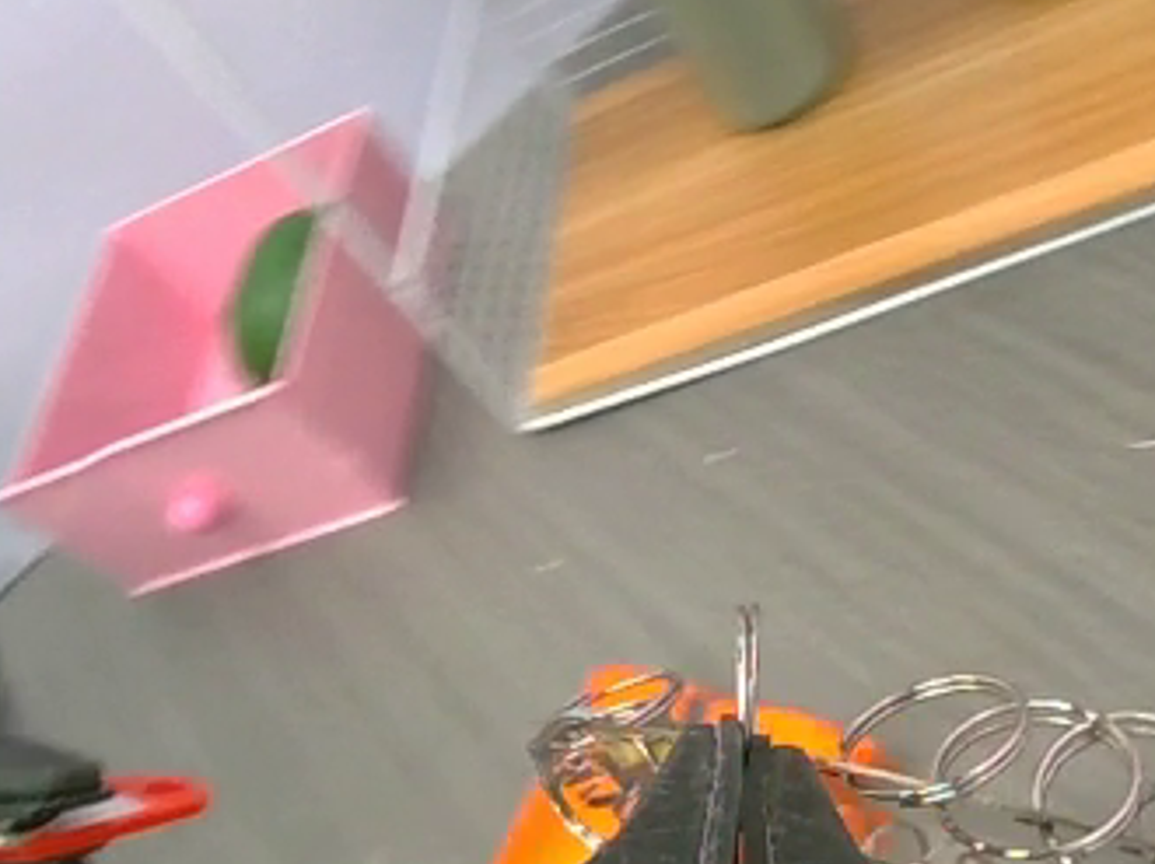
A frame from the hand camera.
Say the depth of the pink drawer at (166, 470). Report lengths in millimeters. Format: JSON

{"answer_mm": 527}

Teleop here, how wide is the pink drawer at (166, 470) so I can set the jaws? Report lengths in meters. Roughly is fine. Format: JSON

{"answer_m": 0.17}

